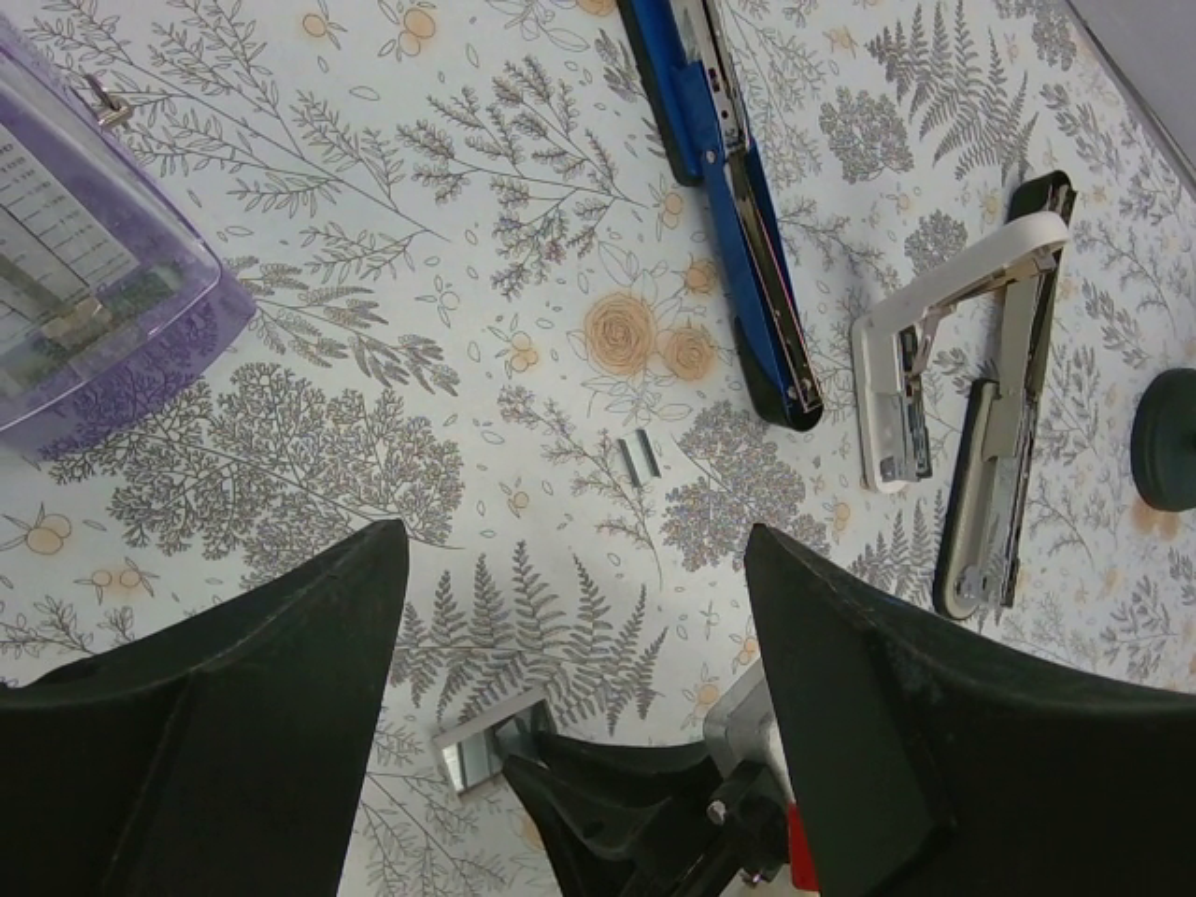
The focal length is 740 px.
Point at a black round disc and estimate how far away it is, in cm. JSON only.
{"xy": [1165, 421], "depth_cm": 55.6}
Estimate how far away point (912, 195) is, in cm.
43.6
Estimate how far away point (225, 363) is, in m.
0.28
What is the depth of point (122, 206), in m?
0.17
